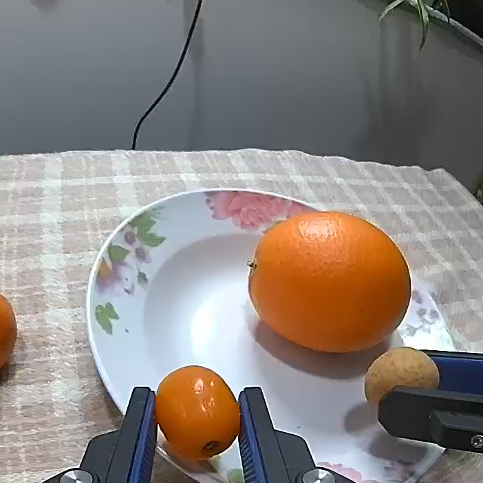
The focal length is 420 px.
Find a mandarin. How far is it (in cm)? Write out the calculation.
Location: (197, 411)
Opposite edges: (181, 368), (213, 458)
Size in pixels = sqrt((213 - 181)^2 + (458 - 368)^2) = 96 px
Actual size ≈ 2.7 cm
Distance from the camera = focal length * actual size / size in pixels = 420 * 2.7 / 96 = 11.8 cm
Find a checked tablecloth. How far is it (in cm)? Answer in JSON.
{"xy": [14, 205], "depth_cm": 24.2}
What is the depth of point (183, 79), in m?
0.43
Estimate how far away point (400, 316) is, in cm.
17.8
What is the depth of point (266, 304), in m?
0.18
